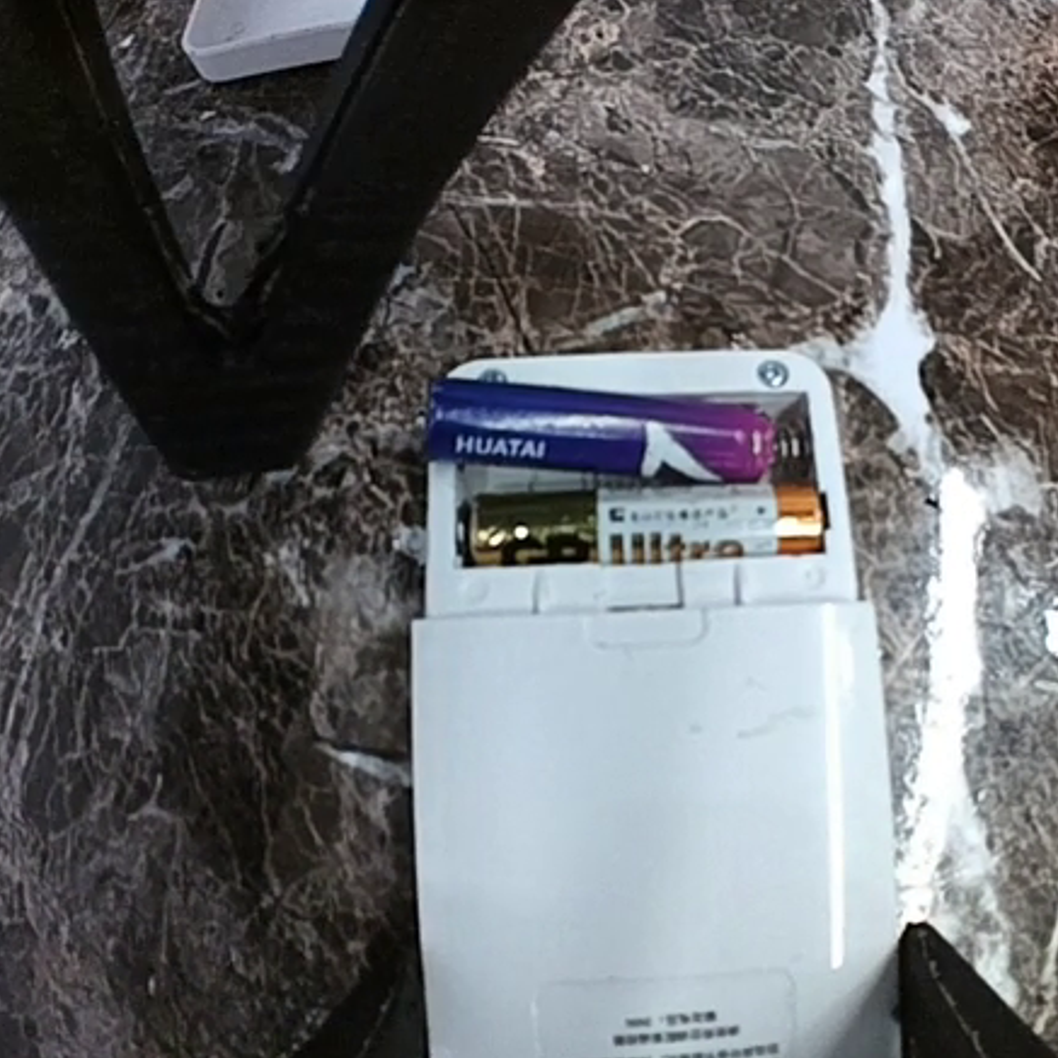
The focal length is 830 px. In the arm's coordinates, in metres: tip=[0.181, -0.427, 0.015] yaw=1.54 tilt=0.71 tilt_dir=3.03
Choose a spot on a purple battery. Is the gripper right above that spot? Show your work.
Purple battery: at (490, 422)
Going straight down, the gripper lands at: (670, 973)
Error right in the image ≈ -0.021 m
Error up in the image ≈ 0.065 m
Image right, in the arm's axes = (cos(yaw), sin(yaw)) = (cos(1.54), sin(1.54)) = (0.031, 1.000)
Image up, in the arm's axes = (-sin(yaw), cos(yaw)) = (-1.000, 0.031)
Move = error right × image right + error up × image up = -0.021 × (0.031, 1.000) + 0.065 × (-1.000, 0.031) = (-0.066, -0.019) m
Target = tip + move = (0.181, -0.427) + (-0.066, -0.019) = (0.115, -0.446) m
Distance to move = √((-0.066)² + (-0.019)²) = 0.069 m
Lined up (within 0.02 m)? 0.069 ≥ 0.02, so no
